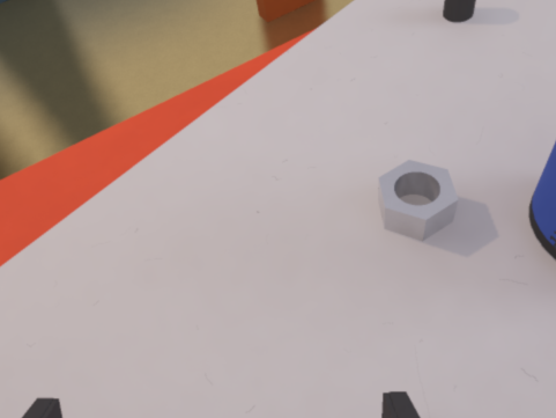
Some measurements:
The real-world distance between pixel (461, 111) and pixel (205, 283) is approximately 0.17 meters.
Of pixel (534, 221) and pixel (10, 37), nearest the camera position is pixel (534, 221).
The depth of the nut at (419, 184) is 0.23 meters.
